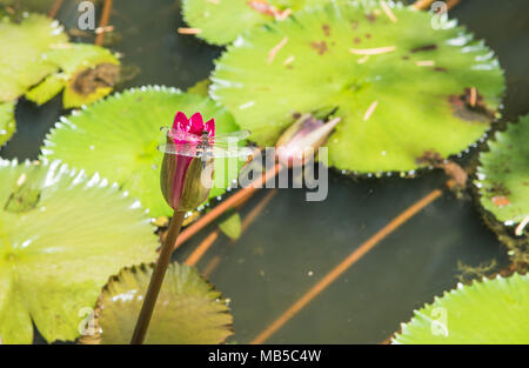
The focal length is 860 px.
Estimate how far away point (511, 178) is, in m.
0.920
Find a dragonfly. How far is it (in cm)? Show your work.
Pixel: (206, 145)
Edges: (158, 146), (250, 148)
Size in pixels = sqrt((250 - 158)^2 + (148 - 146)^2) = 92 px
Physical size: about 6.4 cm
Distance from the camera = focal length * physical size / size in pixels = 860 * 6.4 / 92 = 59.8 cm
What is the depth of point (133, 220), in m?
0.899
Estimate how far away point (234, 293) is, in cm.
90.3
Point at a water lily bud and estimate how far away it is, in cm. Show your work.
Pixel: (187, 162)
Edges: (182, 211), (195, 113)
Size in pixels = sqrt((195 - 182)^2 + (211 - 113)^2) = 99 px
Physical size: about 6.9 cm
Distance from the camera = focal length * physical size / size in pixels = 860 * 6.9 / 99 = 59.9 cm
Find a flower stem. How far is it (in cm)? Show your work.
Pixel: (156, 279)
Edges: (135, 343), (180, 212)
Size in pixels = sqrt((180 - 135)^2 + (343 - 212)^2) = 139 px
Physical size: about 10.8 cm
Distance from the camera = focal length * physical size / size in pixels = 860 * 10.8 / 139 = 66.8 cm
